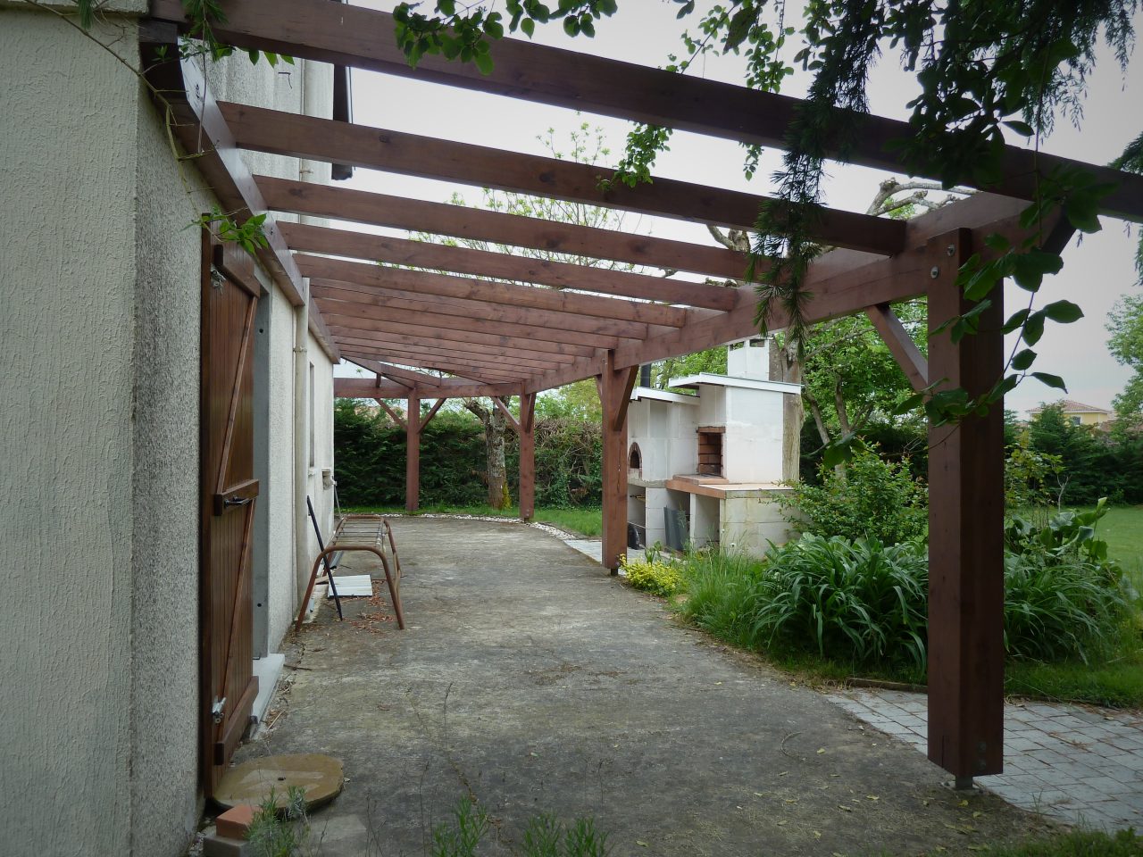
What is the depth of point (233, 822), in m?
2.602
